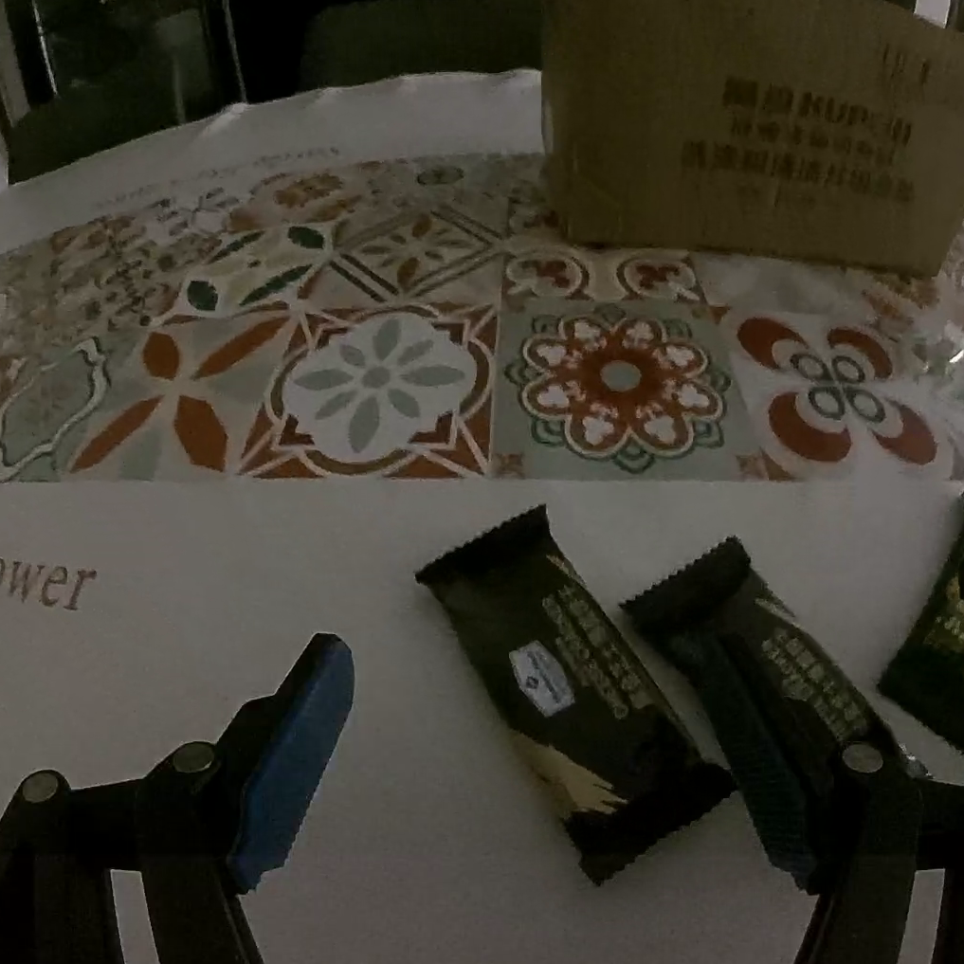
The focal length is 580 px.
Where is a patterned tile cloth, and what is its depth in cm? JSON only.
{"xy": [372, 318], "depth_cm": 23.3}
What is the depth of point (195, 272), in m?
0.271
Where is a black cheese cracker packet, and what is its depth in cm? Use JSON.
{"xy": [626, 776], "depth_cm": 11.7}
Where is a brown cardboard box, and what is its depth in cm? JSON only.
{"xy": [720, 105], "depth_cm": 19.9}
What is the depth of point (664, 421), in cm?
19.4
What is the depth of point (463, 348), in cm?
21.8
